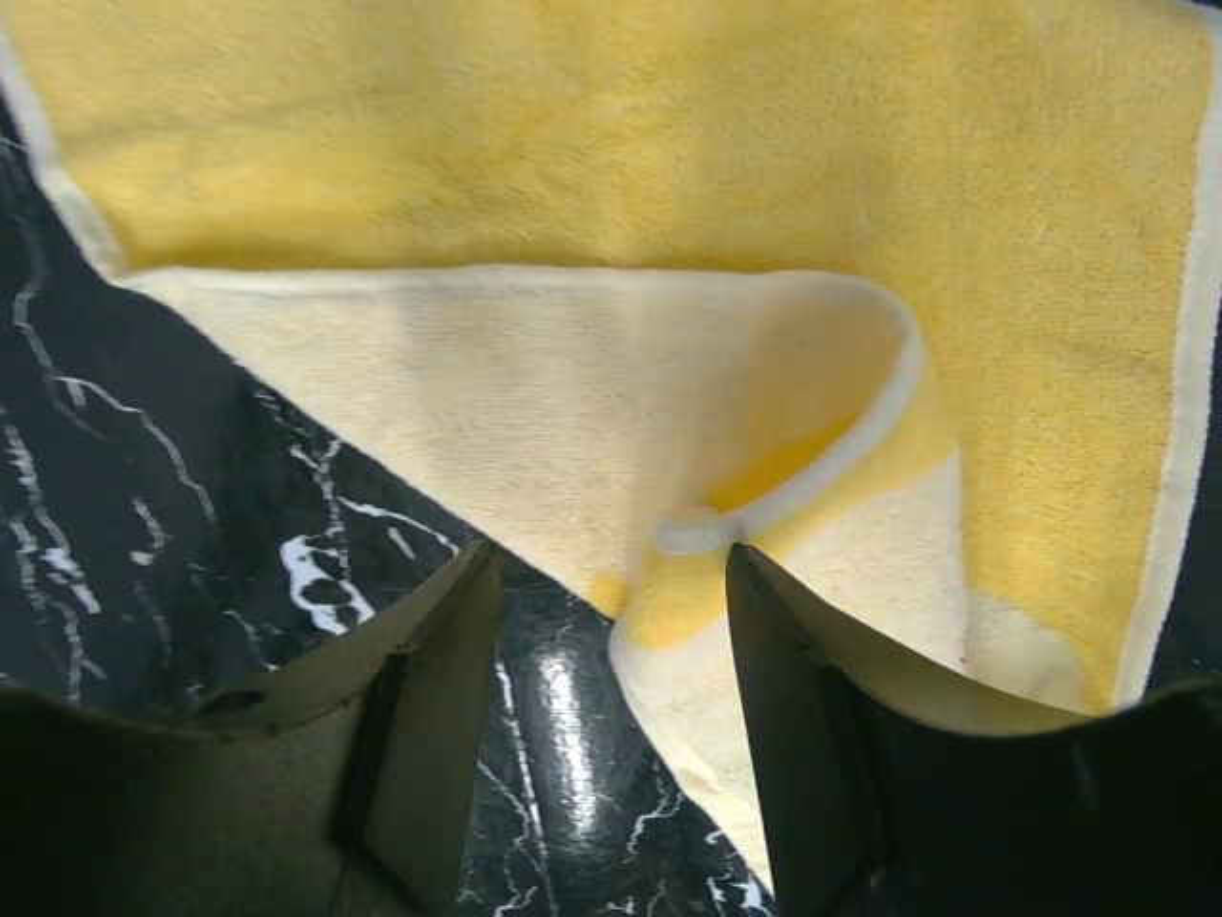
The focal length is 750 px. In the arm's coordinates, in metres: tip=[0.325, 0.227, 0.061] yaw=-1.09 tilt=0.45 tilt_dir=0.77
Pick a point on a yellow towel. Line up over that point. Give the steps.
Yellow towel: pixel (905, 363)
Spot straight below the gripper: (640, 452)
Gap right in the picture ≈ 0.063 m
Gap up in the picture ≈ 0.028 m
Picture right, in the arm's axes = (cos(yaw), sin(yaw)) = (cos(-1.09), sin(-1.09)) = (0.462, -0.887)
Picture up, in the arm's axes = (-sin(yaw), cos(yaw)) = (0.887, 0.462)
Move = gap right × picture right + gap up × picture up = 0.063 × (0.462, -0.887) + 0.028 × (0.887, 0.462) = (0.054, -0.043) m
Target = tip + move = (0.325, 0.227) + (0.054, -0.043) = (0.379, 0.184) m
Distance to move = √(0.054² + (-0.043)²) = 0.069 m
Lined up before moving (within 0.02 m)? 0.069 ≥ 0.02, so no
